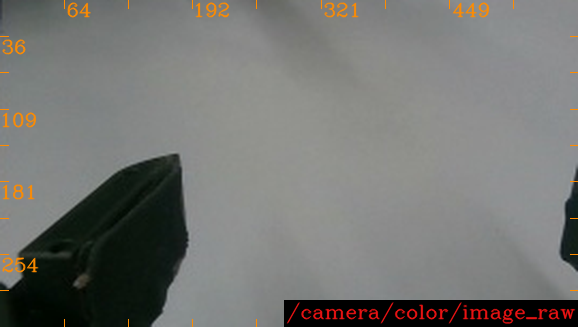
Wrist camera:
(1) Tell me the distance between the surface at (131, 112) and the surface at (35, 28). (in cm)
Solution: ~15.3 cm
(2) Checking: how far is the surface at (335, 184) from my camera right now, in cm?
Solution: ~21.5 cm
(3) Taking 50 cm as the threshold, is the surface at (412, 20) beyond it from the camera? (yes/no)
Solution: no
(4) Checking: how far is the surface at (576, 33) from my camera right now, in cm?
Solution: ~27.6 cm
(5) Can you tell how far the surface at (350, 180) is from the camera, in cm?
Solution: ~21.6 cm
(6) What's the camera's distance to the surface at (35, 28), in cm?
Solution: ~36.3 cm
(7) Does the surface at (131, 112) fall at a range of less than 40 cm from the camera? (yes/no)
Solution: yes
